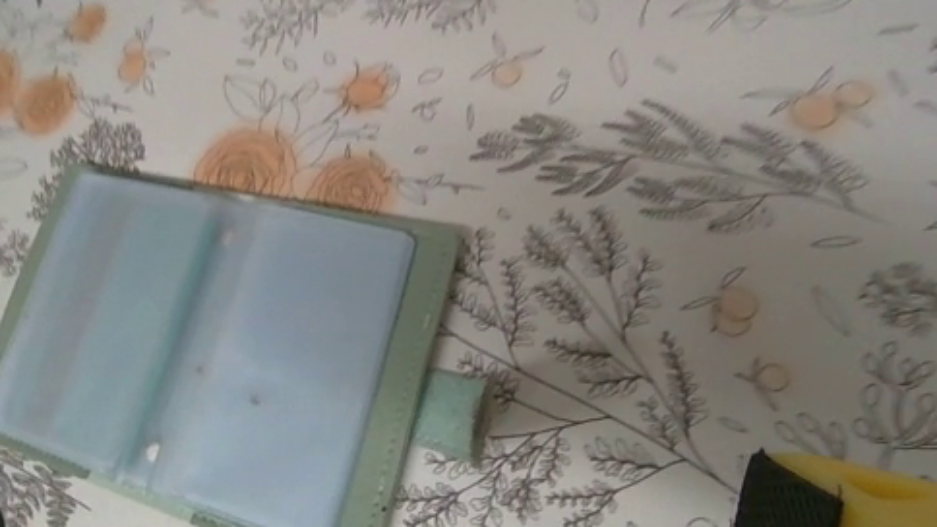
The real width of the card holder at (211, 353) is roughly 10.0 centimetres.
The real-world distance between the card holder at (211, 353) and the green strap at (453, 415) is approximately 7.9 centimetres.
To grasp the green strap at (453, 415), the gripper must open about 1.9 centimetres.
The card holder at (211, 353) appears at a camera distance of 23.8 centimetres.
The green strap at (453, 415) lies at roughly 21.1 centimetres from the camera.
